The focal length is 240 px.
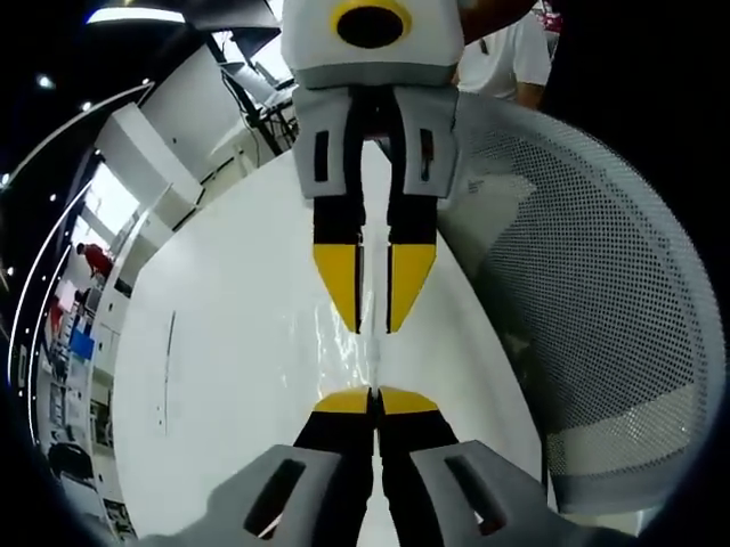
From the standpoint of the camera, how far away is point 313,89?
94 mm

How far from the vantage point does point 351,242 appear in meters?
0.12

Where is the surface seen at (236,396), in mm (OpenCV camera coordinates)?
(-184, 165, 261)

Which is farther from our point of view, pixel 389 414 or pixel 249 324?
pixel 249 324

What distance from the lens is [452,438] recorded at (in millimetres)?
64

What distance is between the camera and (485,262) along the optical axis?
255 millimetres

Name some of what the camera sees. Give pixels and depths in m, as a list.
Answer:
- white table (228, 342): 0.317 m

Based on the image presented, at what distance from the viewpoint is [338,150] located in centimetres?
10.6

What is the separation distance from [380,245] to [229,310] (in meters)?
0.27

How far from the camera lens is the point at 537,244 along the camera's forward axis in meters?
0.18

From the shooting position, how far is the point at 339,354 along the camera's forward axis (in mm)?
250

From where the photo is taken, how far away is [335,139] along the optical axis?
0.10m

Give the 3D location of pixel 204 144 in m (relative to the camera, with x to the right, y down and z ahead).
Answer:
(-3.123, -2.439, 3.209)

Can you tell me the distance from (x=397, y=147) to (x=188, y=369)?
46.7 cm

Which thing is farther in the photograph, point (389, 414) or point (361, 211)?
point (361, 211)

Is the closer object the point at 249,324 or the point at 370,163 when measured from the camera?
the point at 249,324

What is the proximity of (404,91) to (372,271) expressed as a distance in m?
0.22

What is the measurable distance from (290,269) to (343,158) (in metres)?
0.27
